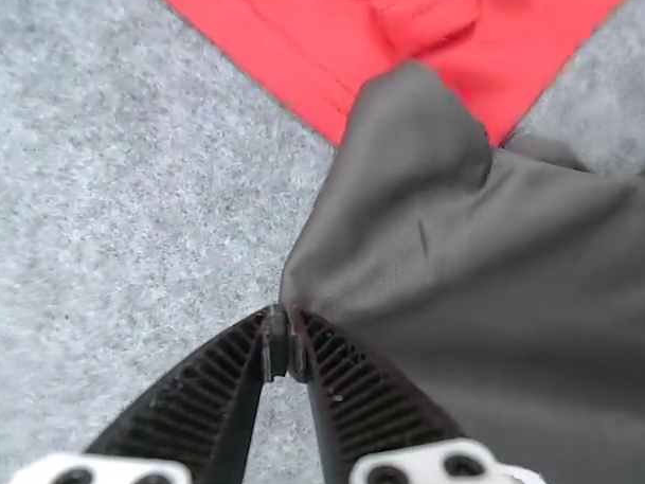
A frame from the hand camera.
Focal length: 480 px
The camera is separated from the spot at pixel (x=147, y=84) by 16.8cm.
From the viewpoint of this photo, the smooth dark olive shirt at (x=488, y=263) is 15.8cm away.
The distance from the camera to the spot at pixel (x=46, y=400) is 18.6cm.
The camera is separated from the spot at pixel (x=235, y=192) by 17.1cm.
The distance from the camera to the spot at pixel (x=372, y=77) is 15.9cm.
